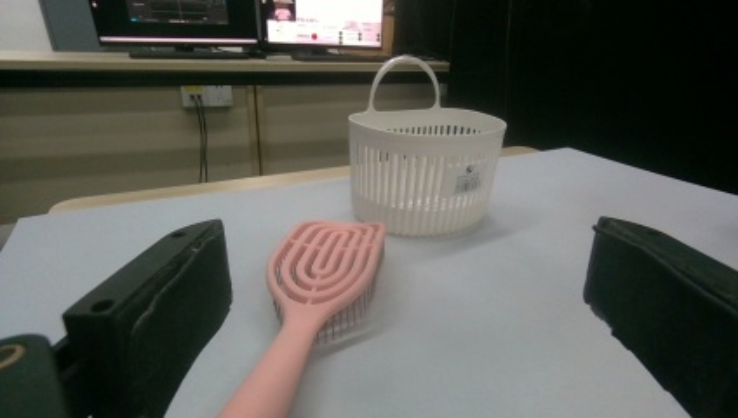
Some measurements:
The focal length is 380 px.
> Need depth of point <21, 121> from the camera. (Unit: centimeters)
116.0 cm.
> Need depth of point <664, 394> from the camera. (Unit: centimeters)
21.5 cm.
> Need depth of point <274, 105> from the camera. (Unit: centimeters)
152.7 cm.
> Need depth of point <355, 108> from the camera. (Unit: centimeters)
168.8 cm.
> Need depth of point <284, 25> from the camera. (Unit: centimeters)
171.0 cm.
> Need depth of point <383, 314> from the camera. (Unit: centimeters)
26.4 cm.
